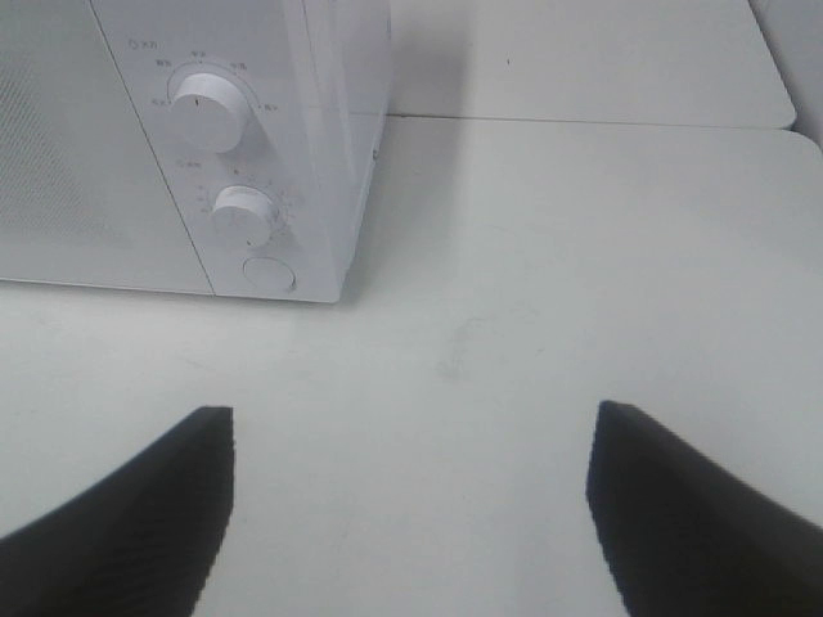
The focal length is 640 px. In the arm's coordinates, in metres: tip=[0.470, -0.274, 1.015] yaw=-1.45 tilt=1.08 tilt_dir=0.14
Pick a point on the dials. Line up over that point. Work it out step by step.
Dials: pixel (211, 111)
Spot straight below the gripper: below the picture
Offset right in the picture ≈ -0.096 m
Offset up in the picture ≈ 0.215 m
Picture right, in the arm's axes = (cos(yaw), sin(yaw)) = (cos(-1.45), sin(-1.45)) = (0.121, -0.993)
Picture up, in the arm's axes = (-sin(yaw), cos(yaw)) = (0.993, 0.121)
Move = offset right × picture right + offset up × picture up = -0.096 × (0.121, -0.993) + 0.215 × (0.993, 0.121) = (0.202, 0.121) m
New position = tip + move = (0.470, -0.274) + (0.202, 0.121) = (0.672, -0.153) m
Length of the move = √(0.202² + 0.121²) = 0.235 m
Lined up to begin with (within 0.02 m)? 0.235 ≥ 0.02, so no
